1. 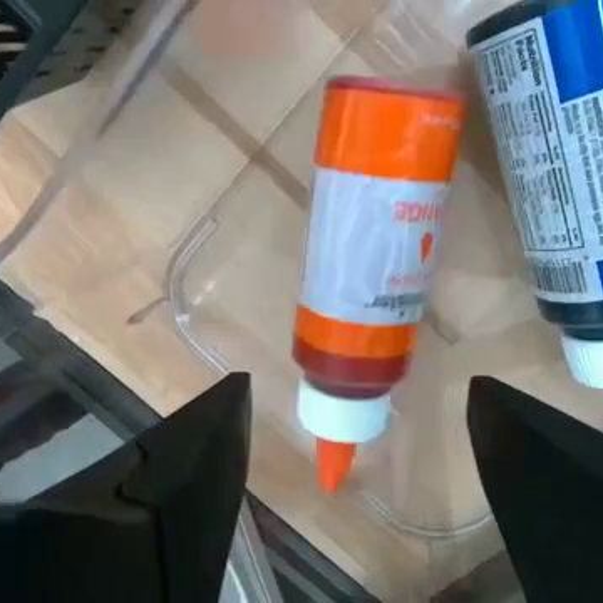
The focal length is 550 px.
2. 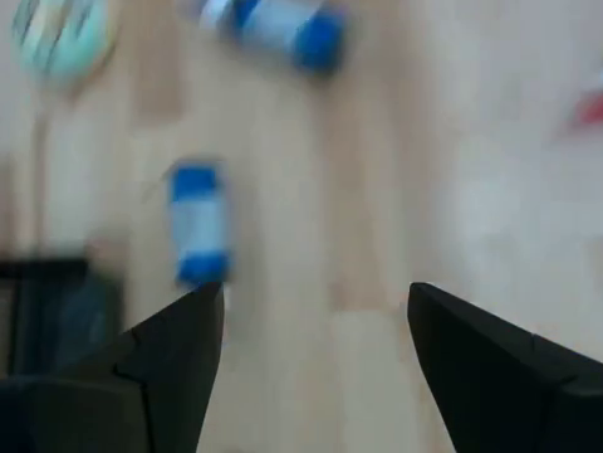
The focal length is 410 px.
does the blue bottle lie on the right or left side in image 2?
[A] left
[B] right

A

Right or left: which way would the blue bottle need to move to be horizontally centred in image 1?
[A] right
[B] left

B

